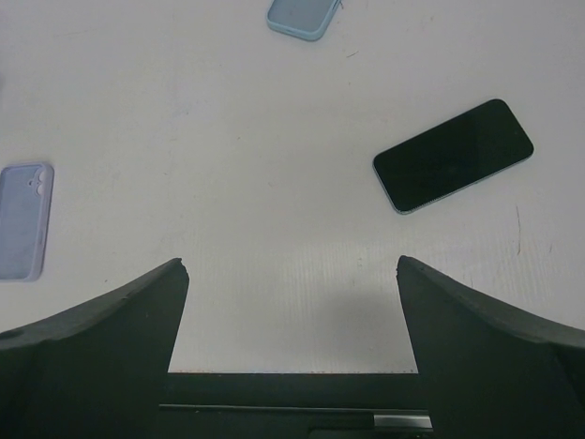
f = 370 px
[request] between pixel <402, 78> and pixel <54, 106> which is further from camera
[reply] pixel <54, 106>
[request] Quick one: depth of pixel <166, 355> (centimetres)? Leave out the unit.
[reply] 12.3
[request] what is distance of pixel <168, 226> to the camera
Measure in centimetres. Leave out the unit.
[reply] 42.7
[request] Which is closer to where the photo was taken from, pixel <36, 186> or pixel <387, 299>?
[reply] pixel <387, 299>
